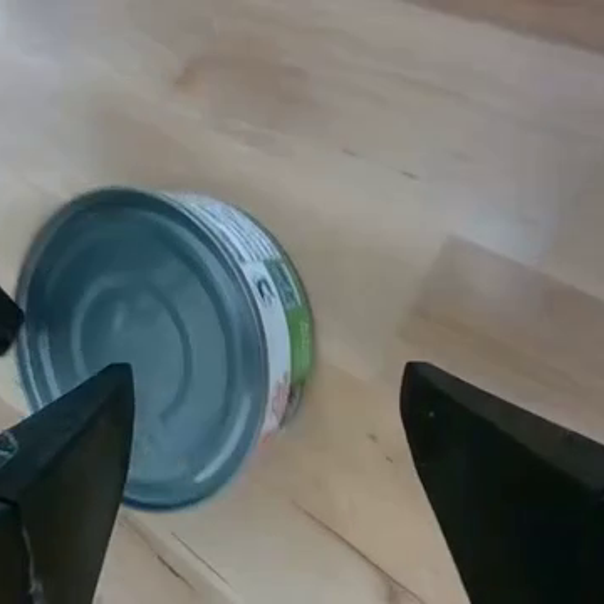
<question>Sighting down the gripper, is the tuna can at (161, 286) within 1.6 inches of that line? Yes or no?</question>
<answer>yes</answer>
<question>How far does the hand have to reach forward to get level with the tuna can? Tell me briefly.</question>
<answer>The tuna can is 1.2 inches ahead.</answer>
